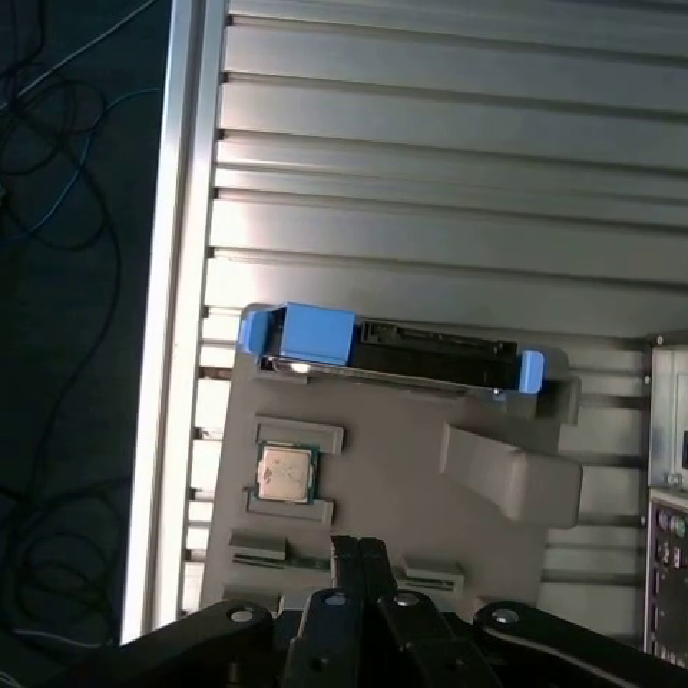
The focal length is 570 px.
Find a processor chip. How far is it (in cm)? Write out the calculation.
Location: (284, 465)
Endpoints: (257, 471), (314, 475)
Size in the image = sqrt((314 - 257)^2 + (475 - 471)^2) = 57 px
Actual size ≈ 3.5 cm
Depth = focal length * actual size / size in the image = 570 * 3.5 / 57 = 35.0 cm
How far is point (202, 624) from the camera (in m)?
0.104
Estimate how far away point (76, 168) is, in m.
1.189
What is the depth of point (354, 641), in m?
0.097
